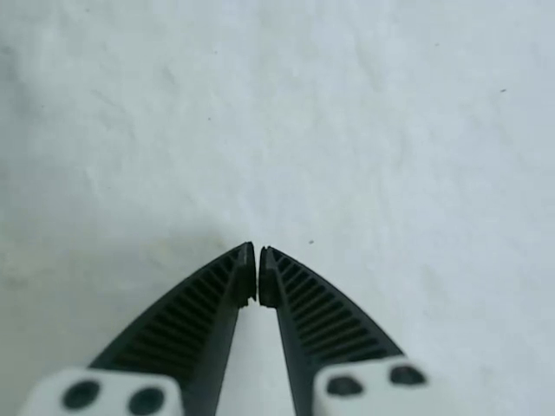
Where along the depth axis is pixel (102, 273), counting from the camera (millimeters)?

142 millimeters or so.

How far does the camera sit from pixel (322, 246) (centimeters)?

The depth is 15.7 centimeters.

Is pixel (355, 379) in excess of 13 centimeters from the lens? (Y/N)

N

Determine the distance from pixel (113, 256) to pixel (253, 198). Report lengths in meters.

Roughly 0.056 meters in a straight line.

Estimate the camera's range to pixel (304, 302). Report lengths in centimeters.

Approximately 10.2 centimeters.

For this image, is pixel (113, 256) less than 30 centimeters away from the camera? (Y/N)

Y

